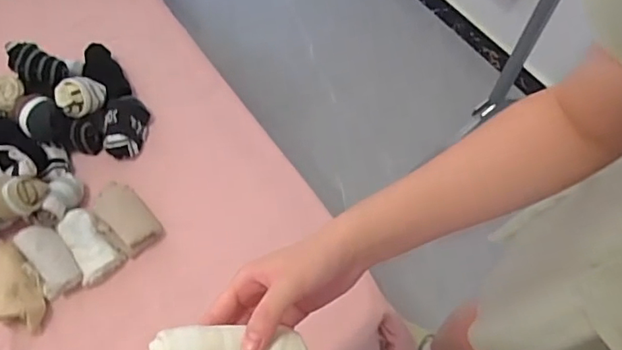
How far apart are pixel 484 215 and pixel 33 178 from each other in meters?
0.590

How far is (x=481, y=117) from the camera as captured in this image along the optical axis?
4.221 ft

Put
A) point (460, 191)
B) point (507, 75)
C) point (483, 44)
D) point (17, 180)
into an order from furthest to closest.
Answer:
point (483, 44)
point (507, 75)
point (17, 180)
point (460, 191)

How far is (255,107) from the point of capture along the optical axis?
192.8cm

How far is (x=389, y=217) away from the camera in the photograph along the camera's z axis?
15.43 inches

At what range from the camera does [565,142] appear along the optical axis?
384 mm

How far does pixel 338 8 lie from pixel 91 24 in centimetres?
115.0

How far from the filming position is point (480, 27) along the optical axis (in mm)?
1559

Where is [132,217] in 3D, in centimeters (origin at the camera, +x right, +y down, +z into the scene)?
(-25.3, 6.1, 73.4)

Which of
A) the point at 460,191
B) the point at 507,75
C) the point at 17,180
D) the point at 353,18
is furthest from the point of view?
the point at 353,18

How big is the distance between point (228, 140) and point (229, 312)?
488 millimetres

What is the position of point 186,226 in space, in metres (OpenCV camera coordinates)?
(-0.182, 0.075, 0.762)

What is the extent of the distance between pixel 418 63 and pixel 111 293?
1539mm

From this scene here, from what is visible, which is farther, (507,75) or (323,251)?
(507,75)

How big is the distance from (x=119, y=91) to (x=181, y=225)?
245 millimetres

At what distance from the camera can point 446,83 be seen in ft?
6.442

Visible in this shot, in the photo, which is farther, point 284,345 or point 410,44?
point 410,44

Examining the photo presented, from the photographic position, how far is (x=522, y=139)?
0.383 metres

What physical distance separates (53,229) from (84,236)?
0.152 ft

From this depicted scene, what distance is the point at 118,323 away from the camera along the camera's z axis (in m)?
0.695

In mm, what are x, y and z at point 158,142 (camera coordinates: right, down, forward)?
(-243, -51, 820)

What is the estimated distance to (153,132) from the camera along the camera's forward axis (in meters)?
0.822
